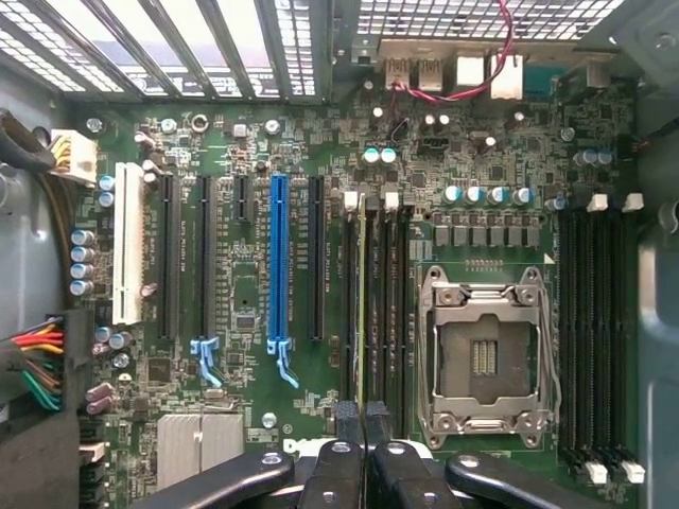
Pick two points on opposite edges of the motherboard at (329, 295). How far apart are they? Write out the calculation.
Physical size ≈ 32.0 cm
Edge pixels: (78, 296), (632, 294)
Apparent size = sqrt((632 - 78)^2 + (296 - 294)^2) = 554 px
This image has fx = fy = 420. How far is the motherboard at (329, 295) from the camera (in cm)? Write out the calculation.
Distance = focal length * physical size / apparent size = 420 * 32.0 / 554 = 24.3 cm
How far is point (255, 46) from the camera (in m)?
0.179
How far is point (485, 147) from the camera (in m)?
0.233
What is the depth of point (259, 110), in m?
0.240
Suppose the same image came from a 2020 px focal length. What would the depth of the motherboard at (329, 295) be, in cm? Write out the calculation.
Distance = focal length * physical size / apparent size = 2020 * 32.0 / 554 = 116.7 cm
